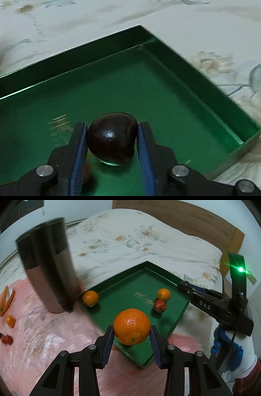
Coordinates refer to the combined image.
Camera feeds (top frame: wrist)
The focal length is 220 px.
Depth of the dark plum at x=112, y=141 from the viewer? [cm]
10.5
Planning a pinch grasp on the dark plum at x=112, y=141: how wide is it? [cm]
2.5
